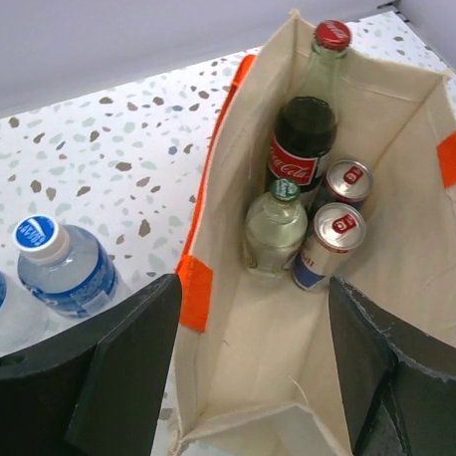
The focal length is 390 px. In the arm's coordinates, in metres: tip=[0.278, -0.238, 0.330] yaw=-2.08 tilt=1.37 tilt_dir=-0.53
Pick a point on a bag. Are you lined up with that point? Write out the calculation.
Bag: pixel (259, 386)
Going straight down, the gripper lands at: (234, 389)
Offset right in the picture ~ 0.027 m
Offset up in the picture ~ 0.003 m
Picture right, in the arm's axes = (cos(yaw), sin(yaw)) = (cos(-2.08), sin(-2.08)) = (-0.487, -0.873)
Picture up, in the arm's axes = (-sin(yaw), cos(yaw)) = (0.873, -0.487)
Move = offset right * picture right + offset up * picture up = 0.027 * (-0.487, -0.873) + 0.003 * (0.873, -0.487) = (-0.011, -0.025) m
Target = tip + move = (0.278, -0.238) + (-0.011, -0.025) = (0.267, -0.263) m
Length of the move = sqrt((-0.011)**2 + (-0.025)**2) = 0.027 m
Lined up (within 0.02 m)? 0.027 >= 0.02, so no
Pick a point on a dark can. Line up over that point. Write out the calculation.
Dark can: pixel (346, 184)
Going straight down, the gripper lands at: (234, 389)
Offset right in the picture ~ 0.104 m
Offset up in the picture ~ 0.183 m
Picture right, in the arm's axes = (cos(yaw), sin(yaw)) = (cos(-2.08), sin(-2.08)) = (-0.487, -0.873)
Picture up, in the arm's axes = (-sin(yaw), cos(yaw)) = (0.873, -0.487)
Move = offset right * picture right + offset up * picture up = 0.104 * (-0.487, -0.873) + 0.183 * (0.873, -0.487) = (0.109, -0.180) m
Target = tip + move = (0.278, -0.238) + (0.109, -0.180) = (0.387, -0.418) m
Length of the move = sqrt(0.109**2 + (-0.180)**2) = 0.210 m
Lined up to begin with (within 0.02 m)? 0.210 >= 0.02, so no
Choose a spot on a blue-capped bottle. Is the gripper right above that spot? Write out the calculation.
Blue-capped bottle: pixel (66, 269)
Going straight down, the gripper lands at: (234, 389)
Offset right in the picture ~ -0.132 m
Offset up in the picture ~ 0.059 m
Picture right, in the arm's axes = (cos(yaw), sin(yaw)) = (cos(-2.08), sin(-2.08)) = (-0.487, -0.873)
Picture up, in the arm's axes = (-sin(yaw), cos(yaw)) = (0.873, -0.487)
Move = offset right * picture right + offset up * picture up = -0.132 * (-0.487, -0.873) + 0.059 * (0.873, -0.487) = (0.116, 0.087) m
Target = tip + move = (0.278, -0.238) + (0.116, 0.087) = (0.394, -0.151) m
Length of the move = sqrt(0.116**2 + 0.087**2) = 0.145 m
Lined up (within 0.02 m)? 0.145 >= 0.02, so no
